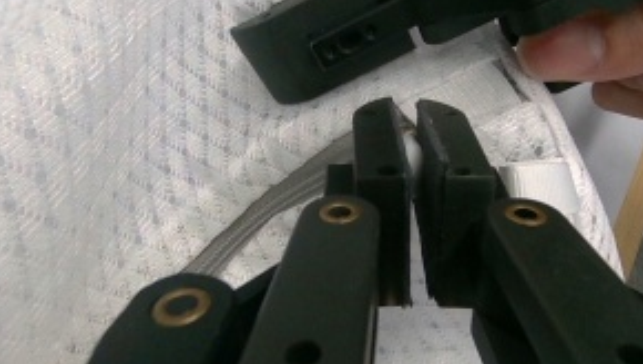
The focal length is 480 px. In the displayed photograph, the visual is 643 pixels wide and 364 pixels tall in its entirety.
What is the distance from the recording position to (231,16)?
0.143 m

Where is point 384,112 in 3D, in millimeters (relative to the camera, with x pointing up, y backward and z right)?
(15, -105, 14)

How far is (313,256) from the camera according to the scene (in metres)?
0.067

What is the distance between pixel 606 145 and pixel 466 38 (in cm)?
13.2

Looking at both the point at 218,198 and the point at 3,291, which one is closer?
the point at 3,291

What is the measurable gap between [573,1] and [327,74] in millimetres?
59

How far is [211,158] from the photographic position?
139 millimetres

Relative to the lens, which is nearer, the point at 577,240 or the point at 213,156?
the point at 577,240

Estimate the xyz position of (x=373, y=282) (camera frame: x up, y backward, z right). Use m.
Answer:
(-0.013, -0.062, 0.007)

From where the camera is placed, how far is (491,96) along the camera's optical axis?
128mm

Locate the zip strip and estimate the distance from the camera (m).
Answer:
(258, 209), 0.138 m

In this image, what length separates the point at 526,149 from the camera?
0.393 ft

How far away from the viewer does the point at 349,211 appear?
3.02 inches

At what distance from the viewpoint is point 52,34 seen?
5.23 inches

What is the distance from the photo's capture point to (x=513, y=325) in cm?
7.1

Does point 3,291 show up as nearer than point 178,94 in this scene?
Yes

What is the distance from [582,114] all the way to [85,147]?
21.2cm

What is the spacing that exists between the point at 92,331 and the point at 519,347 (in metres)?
0.100
